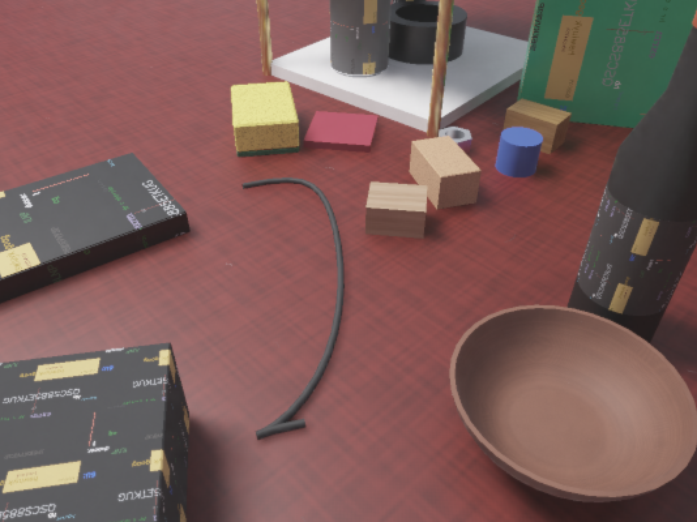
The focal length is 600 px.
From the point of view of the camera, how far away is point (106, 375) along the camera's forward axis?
0.319 m

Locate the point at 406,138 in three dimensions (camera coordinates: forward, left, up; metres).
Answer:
(0.663, -0.064, 0.134)

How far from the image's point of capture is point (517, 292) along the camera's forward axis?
1.542 feet

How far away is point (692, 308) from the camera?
1.502 feet

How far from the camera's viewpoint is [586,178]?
1.973 feet

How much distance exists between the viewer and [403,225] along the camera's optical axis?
51.7cm

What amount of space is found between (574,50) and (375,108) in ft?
0.733

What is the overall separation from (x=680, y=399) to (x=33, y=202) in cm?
51.6

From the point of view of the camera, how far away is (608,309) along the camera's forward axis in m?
0.399

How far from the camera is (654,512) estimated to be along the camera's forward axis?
333 mm

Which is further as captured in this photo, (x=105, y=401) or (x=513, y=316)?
(x=513, y=316)

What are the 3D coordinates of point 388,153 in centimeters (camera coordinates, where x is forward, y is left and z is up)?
(63.8, -4.2, 11.4)

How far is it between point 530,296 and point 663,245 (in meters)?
0.123

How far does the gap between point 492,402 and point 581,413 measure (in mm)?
55

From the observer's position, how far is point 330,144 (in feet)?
2.099

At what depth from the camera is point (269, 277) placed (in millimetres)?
483

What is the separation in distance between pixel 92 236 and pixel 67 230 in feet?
0.082

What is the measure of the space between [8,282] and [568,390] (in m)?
0.410

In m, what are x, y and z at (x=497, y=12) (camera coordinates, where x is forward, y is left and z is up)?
(1.004, -0.248, 0.412)
